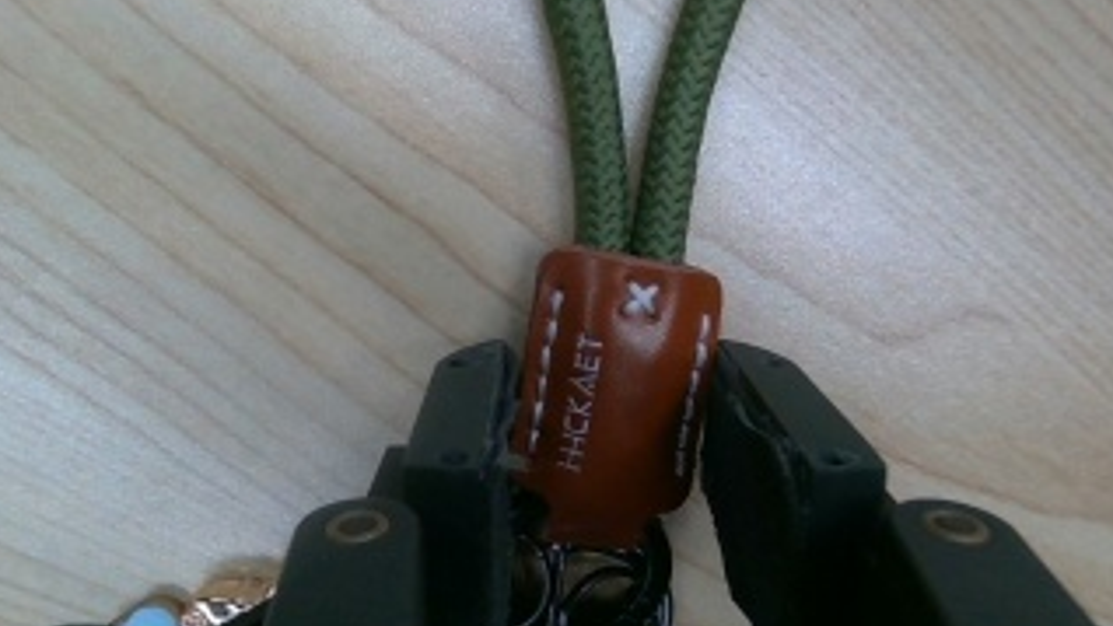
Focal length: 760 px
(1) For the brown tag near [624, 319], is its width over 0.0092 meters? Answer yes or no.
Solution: yes
